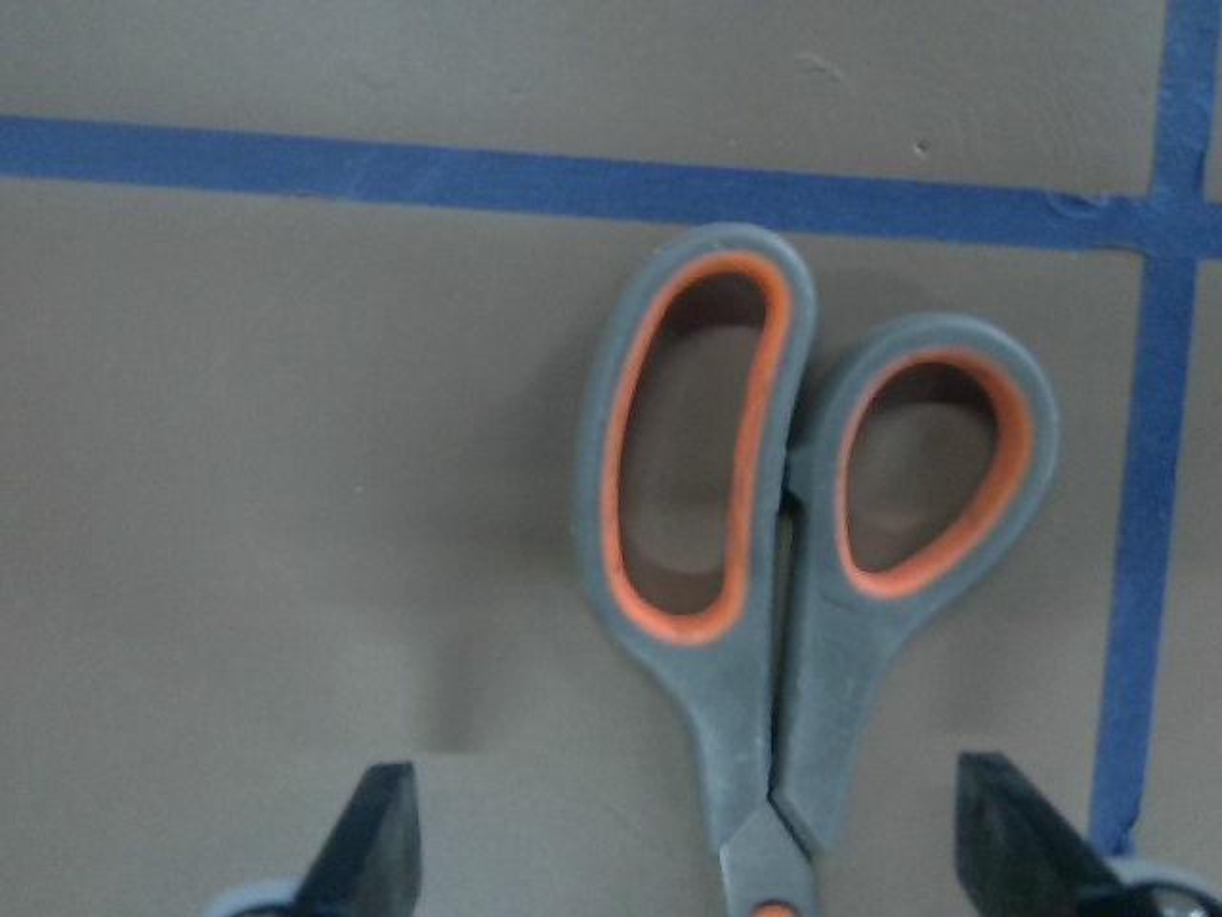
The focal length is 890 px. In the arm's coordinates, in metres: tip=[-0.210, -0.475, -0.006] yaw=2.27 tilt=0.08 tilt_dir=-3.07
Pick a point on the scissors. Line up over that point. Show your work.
Scissors: pixel (774, 734)
Going straight down, the gripper lands at: (680, 778)
Gap right in the image ≈ 0.016 m
Gap up in the image ≈ 0.010 m
Image right, in the arm's axes = (cos(yaw), sin(yaw)) = (cos(2.27), sin(2.27)) = (-0.644, 0.765)
Image up, in the arm's axes = (-sin(yaw), cos(yaw)) = (-0.765, -0.644)
Move = gap right × image right + gap up × image up = 0.016 × (-0.644, 0.765) + 0.010 × (-0.765, -0.644) = (-0.018, 0.006) m
Goal = tip + move = (-0.210, -0.475) + (-0.018, 0.006) = (-0.228, -0.469) m
Length of the move = √((-0.018)² + 0.006²) = 0.019 m
Lined up before the move (within 0.02 m)? 0.019 < 0.02, so yes
